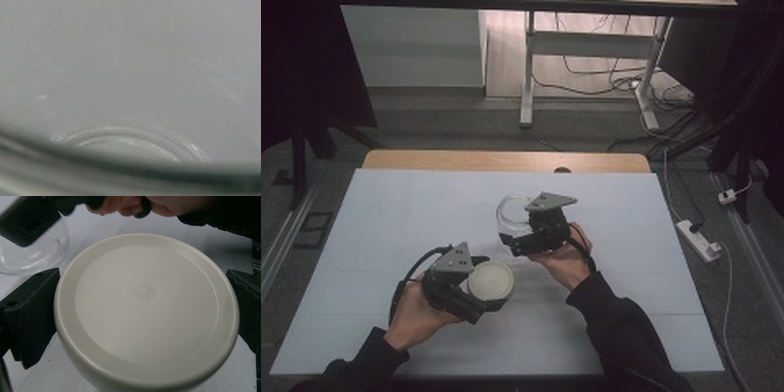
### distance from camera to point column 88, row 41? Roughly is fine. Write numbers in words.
twenty-four centimetres

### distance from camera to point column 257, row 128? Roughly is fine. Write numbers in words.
twenty-three centimetres

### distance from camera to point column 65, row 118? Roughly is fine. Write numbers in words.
twenty-two centimetres

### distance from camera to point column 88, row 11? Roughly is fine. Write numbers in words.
twenty-five centimetres

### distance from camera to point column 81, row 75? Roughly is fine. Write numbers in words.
twenty-three centimetres

